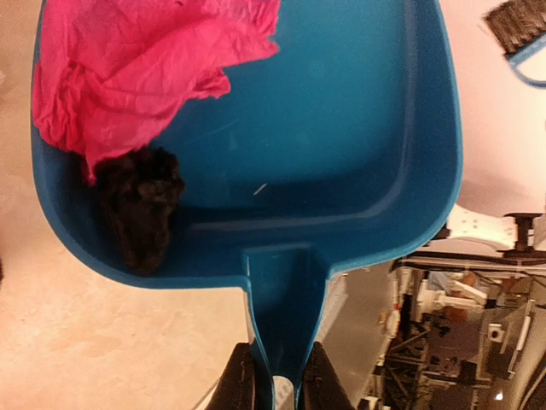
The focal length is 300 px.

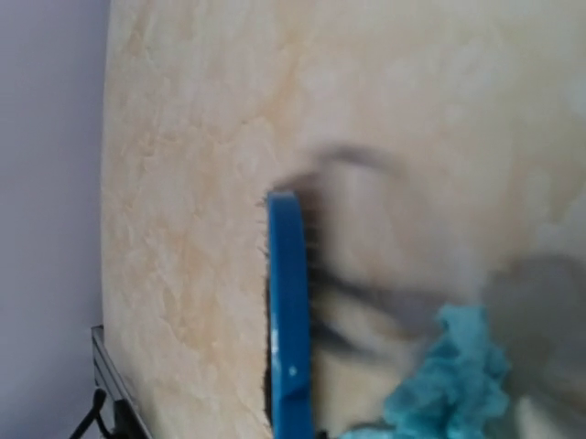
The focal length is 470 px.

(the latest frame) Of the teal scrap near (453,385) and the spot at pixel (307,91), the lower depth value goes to the teal scrap near (453,385).
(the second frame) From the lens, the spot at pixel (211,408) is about 24.1 centimeters away.
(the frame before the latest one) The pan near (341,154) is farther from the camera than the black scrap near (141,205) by 4.9 centimeters.
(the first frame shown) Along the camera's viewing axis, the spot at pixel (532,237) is 47.2 centimeters out.
